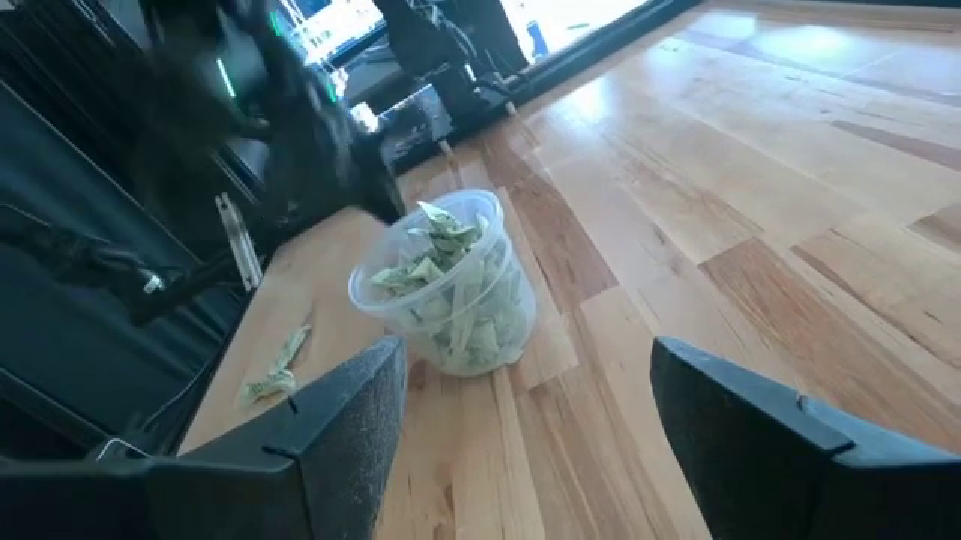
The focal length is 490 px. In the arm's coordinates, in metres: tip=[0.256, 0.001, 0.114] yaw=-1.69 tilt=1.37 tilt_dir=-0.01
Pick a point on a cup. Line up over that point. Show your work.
Cup: at (452, 285)
Spot straight below the gripper: below the image
Gap right in the image ≈ -0.061 m
Gap up in the image ≈ 0.132 m
Image right, in the arm's axes = (cos(yaw), sin(yaw)) = (cos(-1.69), sin(-1.69)) = (-0.119, -0.993)
Image up, in the arm's axes = (-sin(yaw), cos(yaw)) = (0.993, -0.119)
Move = gap right × image right + gap up × image up = -0.061 × (-0.119, -0.993) + 0.132 × (0.993, -0.119) = (0.138, 0.045) m
Target = tip + move = (0.256, 0.001) + (0.138, 0.045) = (0.394, 0.046) m
Distance to move = √(0.138² + 0.045²) = 0.145 m
Lined up to begin with (within 0.02 m)? 0.145 ≥ 0.02, so no
